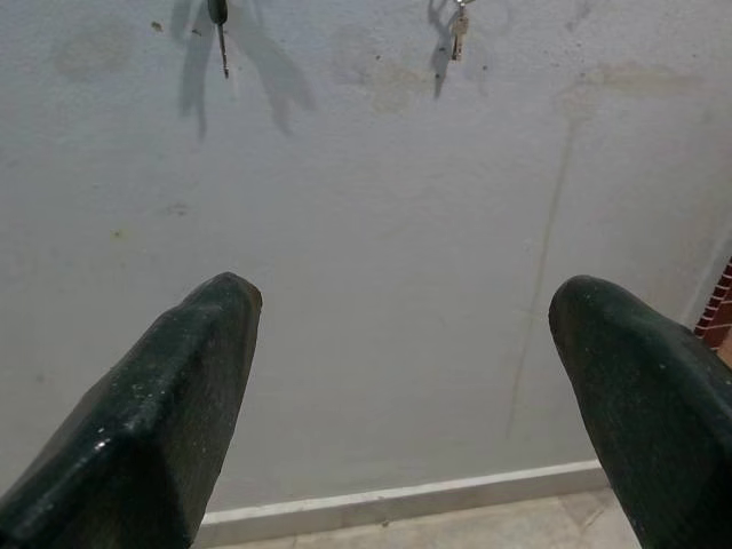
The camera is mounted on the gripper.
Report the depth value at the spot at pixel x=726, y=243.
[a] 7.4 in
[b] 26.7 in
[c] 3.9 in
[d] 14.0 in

[b] 26.7 in

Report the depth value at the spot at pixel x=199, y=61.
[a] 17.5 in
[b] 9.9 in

[a] 17.5 in

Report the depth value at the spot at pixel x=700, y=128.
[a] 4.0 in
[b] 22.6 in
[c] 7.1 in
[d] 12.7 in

[b] 22.6 in

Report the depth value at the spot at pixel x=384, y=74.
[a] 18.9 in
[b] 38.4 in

[a] 18.9 in

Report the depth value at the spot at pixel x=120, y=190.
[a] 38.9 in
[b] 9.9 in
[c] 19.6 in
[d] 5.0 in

[c] 19.6 in

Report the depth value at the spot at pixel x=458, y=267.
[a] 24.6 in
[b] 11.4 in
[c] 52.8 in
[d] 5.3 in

[a] 24.6 in

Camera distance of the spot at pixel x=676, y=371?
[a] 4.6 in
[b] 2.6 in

[b] 2.6 in

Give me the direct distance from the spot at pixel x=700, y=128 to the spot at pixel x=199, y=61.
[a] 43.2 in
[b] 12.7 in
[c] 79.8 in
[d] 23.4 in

[d] 23.4 in

